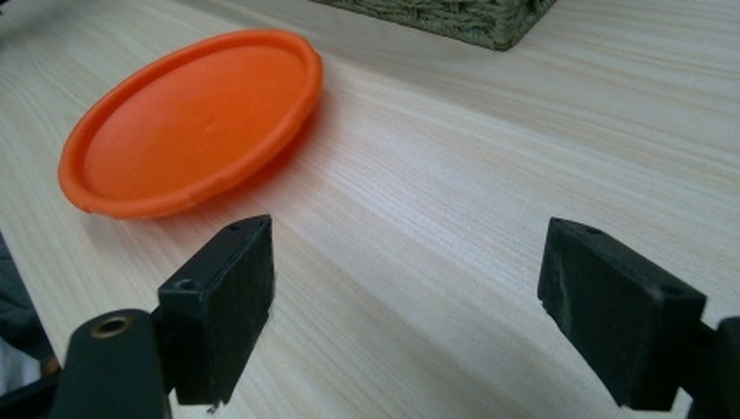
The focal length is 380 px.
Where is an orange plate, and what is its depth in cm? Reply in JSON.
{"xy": [201, 117], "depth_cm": 22.6}
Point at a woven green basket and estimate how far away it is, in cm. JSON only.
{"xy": [489, 23], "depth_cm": 19.3}
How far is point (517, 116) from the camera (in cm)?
17.4
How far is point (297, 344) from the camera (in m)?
0.141
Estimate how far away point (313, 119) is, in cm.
20.8
